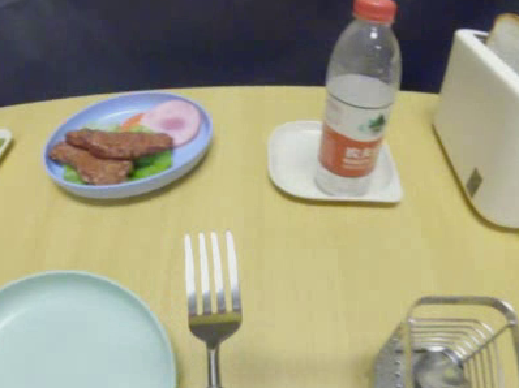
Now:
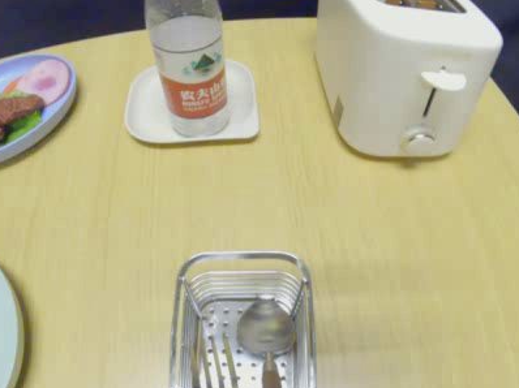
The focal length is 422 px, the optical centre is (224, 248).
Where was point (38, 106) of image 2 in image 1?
[169, 145]
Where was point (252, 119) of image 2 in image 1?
[394, 184]
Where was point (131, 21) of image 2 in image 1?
[253, 76]
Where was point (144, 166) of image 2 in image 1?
[290, 219]
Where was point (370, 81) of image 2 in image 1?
[517, 155]
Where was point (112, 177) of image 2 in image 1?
[259, 226]
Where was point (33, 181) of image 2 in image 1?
[169, 220]
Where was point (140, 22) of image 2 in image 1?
[254, 78]
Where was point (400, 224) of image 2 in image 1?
out of view
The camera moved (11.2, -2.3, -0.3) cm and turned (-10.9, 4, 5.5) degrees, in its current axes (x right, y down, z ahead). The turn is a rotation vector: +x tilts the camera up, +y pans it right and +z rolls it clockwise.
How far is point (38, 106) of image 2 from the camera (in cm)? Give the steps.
In image 1: (169, 145)
Lens distortion: too large to triangulate
Depth ~ 44.8 cm
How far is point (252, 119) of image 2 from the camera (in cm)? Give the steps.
In image 1: (394, 184)
Lens distortion: too large to triangulate
Depth ~ 41.6 cm
